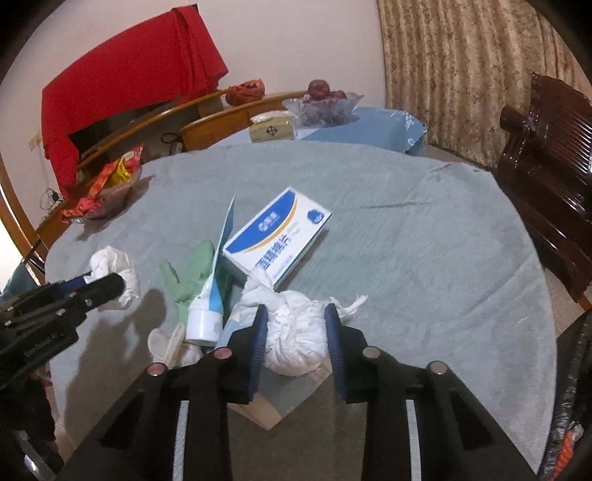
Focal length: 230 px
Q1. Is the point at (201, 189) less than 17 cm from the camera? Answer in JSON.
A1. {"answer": false}

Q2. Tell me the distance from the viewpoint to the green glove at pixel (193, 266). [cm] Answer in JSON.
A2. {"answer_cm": 23.2}

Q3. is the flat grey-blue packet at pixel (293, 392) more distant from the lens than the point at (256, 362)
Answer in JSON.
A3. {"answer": true}

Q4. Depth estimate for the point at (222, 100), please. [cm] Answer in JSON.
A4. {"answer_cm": 122.3}

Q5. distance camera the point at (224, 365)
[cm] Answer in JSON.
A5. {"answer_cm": 7.2}

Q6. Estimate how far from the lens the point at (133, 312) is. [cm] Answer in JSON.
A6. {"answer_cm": 21.0}

